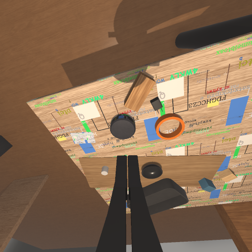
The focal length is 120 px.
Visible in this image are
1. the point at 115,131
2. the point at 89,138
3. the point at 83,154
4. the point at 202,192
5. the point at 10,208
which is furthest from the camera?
the point at 10,208

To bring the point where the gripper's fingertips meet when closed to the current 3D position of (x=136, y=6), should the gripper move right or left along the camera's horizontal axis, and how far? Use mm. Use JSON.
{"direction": "right", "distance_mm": 60}

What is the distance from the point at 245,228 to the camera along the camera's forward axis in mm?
948

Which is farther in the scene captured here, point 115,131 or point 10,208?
point 10,208

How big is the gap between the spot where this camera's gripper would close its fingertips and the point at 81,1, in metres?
1.010

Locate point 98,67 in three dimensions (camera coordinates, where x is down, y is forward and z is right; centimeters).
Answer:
(-44.6, 90.4, -20.8)

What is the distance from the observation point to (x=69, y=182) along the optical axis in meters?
1.792

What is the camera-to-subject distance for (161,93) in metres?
0.352

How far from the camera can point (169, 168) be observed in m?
0.548

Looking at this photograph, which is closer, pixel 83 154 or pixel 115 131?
pixel 115 131

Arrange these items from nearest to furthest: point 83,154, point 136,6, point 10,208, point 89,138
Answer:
1. point 89,138
2. point 83,154
3. point 136,6
4. point 10,208

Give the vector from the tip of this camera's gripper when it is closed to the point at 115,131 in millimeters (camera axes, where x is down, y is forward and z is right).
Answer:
(-19, 272, -35)

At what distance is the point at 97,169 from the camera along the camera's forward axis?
0.557 m

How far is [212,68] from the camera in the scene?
0.313 metres

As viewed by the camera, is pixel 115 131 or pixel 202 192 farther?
pixel 202 192

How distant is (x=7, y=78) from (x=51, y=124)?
958mm

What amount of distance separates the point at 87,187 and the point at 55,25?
195.9 cm

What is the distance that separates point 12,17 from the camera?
751 millimetres

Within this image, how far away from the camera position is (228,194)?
0.672 metres

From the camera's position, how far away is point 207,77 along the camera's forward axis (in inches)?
12.81

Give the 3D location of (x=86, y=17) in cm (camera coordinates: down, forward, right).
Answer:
(-68.4, 74.4, -24.8)

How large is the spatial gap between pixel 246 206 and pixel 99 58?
1757 millimetres

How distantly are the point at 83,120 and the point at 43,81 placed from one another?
843mm

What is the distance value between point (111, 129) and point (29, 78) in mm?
1009

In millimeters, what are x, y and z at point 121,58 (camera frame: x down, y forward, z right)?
(-494, 868, -35)

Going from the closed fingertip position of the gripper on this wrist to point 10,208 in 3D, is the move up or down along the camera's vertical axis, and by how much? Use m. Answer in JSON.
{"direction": "down", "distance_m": 0.927}

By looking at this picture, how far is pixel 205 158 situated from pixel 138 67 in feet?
1.512
